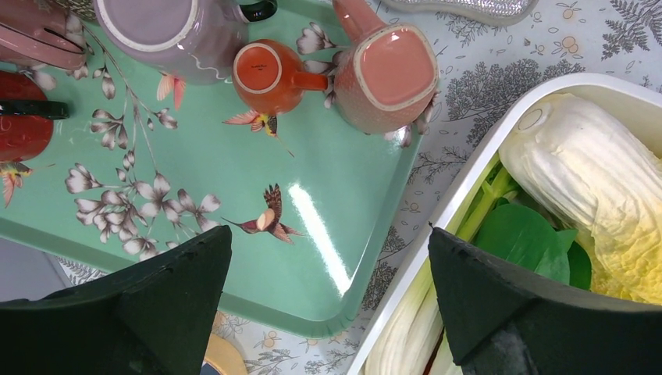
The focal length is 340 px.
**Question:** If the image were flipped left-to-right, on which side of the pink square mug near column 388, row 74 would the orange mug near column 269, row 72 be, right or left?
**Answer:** right

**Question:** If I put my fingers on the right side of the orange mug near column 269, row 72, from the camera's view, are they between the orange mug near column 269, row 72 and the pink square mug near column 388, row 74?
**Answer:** yes

